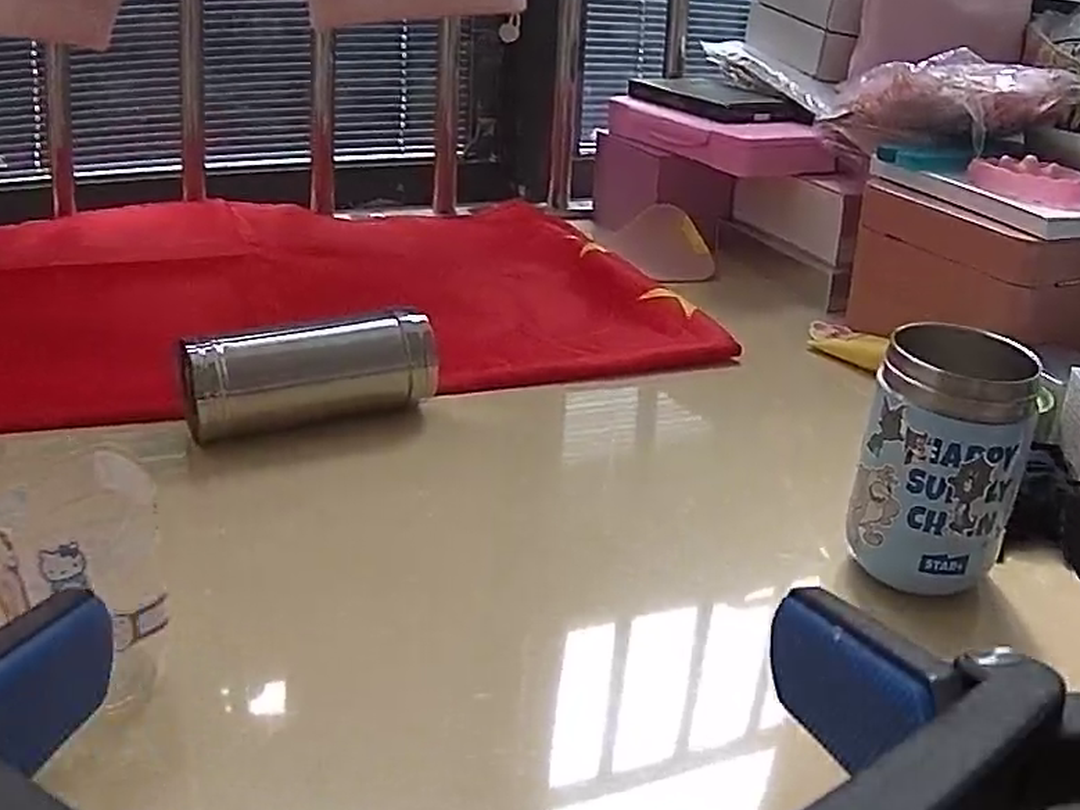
Which side edge of the image is the steel cylinder at pixel (308, 373) not nearer to than the light blue cartoon cup, left or right?
right
After a horizontal flip of the image, would the steel cylinder at pixel (308, 373) sit on the right side of the light blue cartoon cup?
yes
